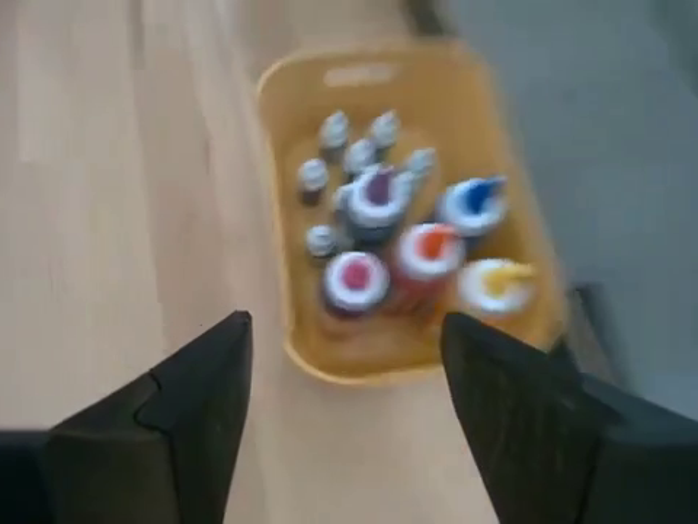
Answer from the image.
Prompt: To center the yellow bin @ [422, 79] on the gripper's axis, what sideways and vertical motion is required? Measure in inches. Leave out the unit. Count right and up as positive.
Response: (2.9, 2.2)

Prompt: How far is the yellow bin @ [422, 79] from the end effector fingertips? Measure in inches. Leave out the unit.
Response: 9.9

